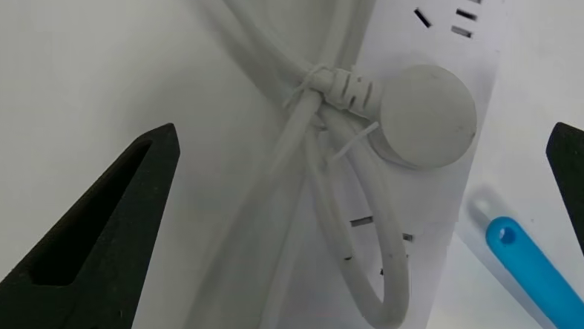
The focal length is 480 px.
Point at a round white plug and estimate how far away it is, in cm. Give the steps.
Location: (423, 137)
Edges: (412, 167), (441, 68)
Span in the image = √((441 - 412)² + (167 - 68)²) = 103 px
Actual span ≈ 3.3 cm
Distance = focal length × actual span / span in the image = 480 × 3.3 / 103 = 15.4 cm
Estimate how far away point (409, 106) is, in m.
0.151
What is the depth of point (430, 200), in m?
0.168
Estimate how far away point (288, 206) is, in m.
0.182
